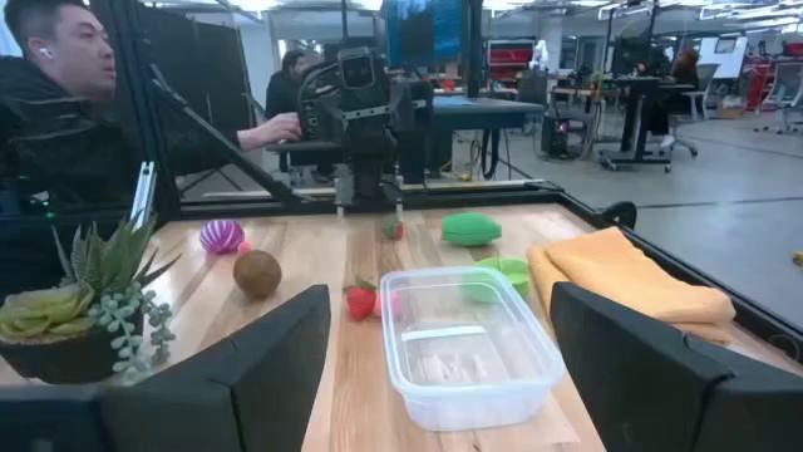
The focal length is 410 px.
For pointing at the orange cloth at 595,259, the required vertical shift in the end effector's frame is down.
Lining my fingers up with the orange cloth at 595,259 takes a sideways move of 21.6cm to the right.
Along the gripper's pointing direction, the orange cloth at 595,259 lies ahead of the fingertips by 34.3cm.
